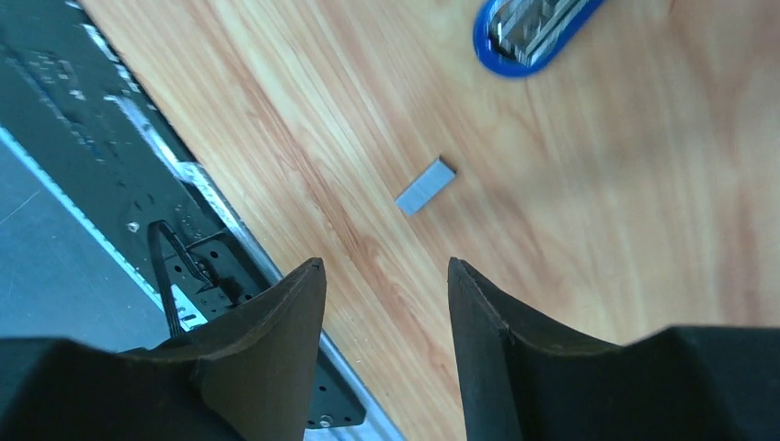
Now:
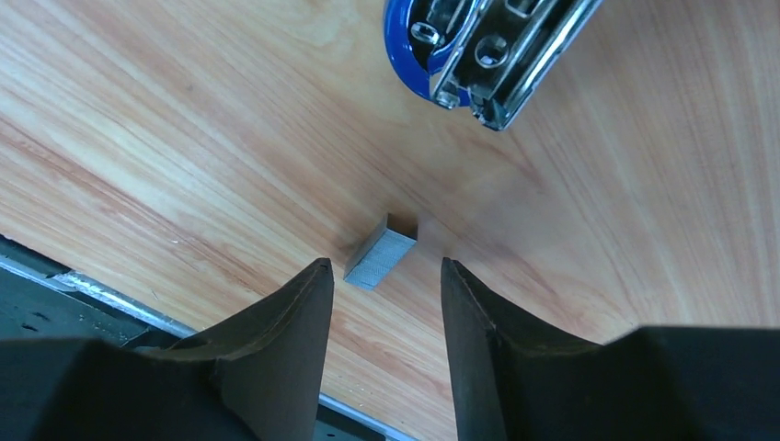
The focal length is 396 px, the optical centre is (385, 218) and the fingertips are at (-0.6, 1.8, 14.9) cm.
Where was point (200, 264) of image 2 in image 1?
[293, 174]
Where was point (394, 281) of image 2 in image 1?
[426, 216]
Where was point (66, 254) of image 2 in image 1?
[201, 145]
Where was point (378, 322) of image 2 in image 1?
[403, 259]
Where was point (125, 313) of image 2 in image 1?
[213, 210]
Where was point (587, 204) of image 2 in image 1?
[573, 172]
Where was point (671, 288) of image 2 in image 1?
[628, 267]
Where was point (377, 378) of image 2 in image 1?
[383, 327]
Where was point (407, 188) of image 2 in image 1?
[458, 137]
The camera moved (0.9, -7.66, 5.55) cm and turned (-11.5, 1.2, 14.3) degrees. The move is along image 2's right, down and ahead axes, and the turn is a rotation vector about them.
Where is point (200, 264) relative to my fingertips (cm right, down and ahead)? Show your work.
Match in image 1: (293, 174)
Lens distortion: small
Without the rotation = (293, 174) rotated by (11.5, -1.2, -14.3) degrees = (262, 118)
Shift in y = 118 - 264 = -146 px
Pixels from centre = 118 - 218 = -100 px
Depth = (focal length * move down - pixels from centre * move ahead) / shift = (396 * (-7.66) - (-100) * 5.55) / (-146) = (-3033.36 - (-555)) / (-146) = -2478.36 / (-146) = 17.0 cm
Right of the camera = (x - centre x) * depth / focal length = (200 - 385) * 17.0 / 396 = -7.9 cm
Down from the camera = (y - centre y) * depth / focal length = (264 - 218) * 17.0 / 396 = 2.0 cm
Offset = (right, down, depth) - fingertips = (-7.9, 2.0, 17.0) - (-0.6, 1.8, 14.9) = (-7.3, 0.2, 2.1) cm
Would the fingertips close on that exact spot? no
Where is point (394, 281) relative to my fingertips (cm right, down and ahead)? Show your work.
Match in image 1: (426, 216)
Lens distortion: small
Without the rotation = (426, 216) rotated by (11.5, -1.2, -14.3) degrees = (407, 127)
Shift in y = 127 - 281 = -154 px
Pixels from centre = 127 - 218 = -91 px
Depth = (focal length * move down - pixels from centre * move ahead) / shift = (396 * (-7.66) - (-91) * 5.55) / (-154) = (-3033.36 - (-505.05)) / (-154) = -2528.31 / (-154) = 16.4 cm
Right of the camera = (x - centre x) * depth / focal length = (394 - 385) * 16.4 / 396 = 0.4 cm
Down from the camera = (y - centre y) * depth / focal length = (281 - 218) * 16.4 / 396 = 2.6 cm
Offset = (right, down, depth) - fingertips = (0.4, 2.6, 16.4) - (-0.6, 1.8, 14.9) = (1.0, 0.8, 1.5) cm
Would the fingertips close on that exact spot? maybe
